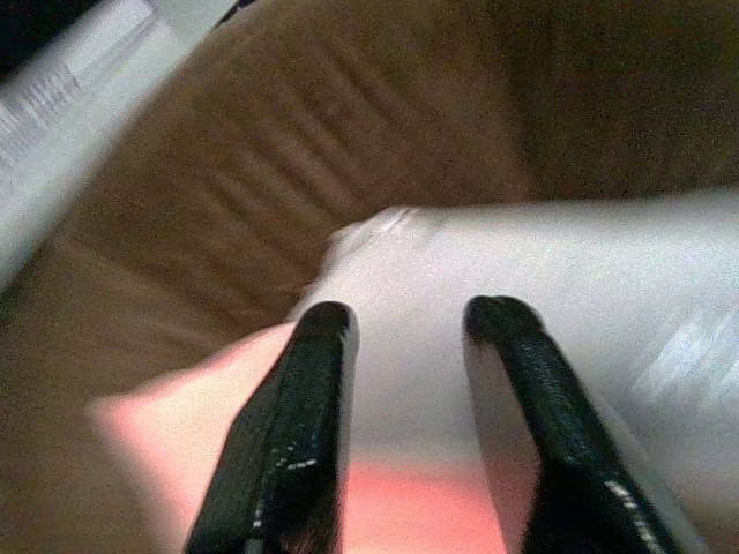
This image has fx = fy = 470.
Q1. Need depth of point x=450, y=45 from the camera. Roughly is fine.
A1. 45 centimeters

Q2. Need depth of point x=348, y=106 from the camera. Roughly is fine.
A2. 47 centimeters

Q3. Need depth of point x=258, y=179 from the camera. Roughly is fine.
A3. 47 centimeters

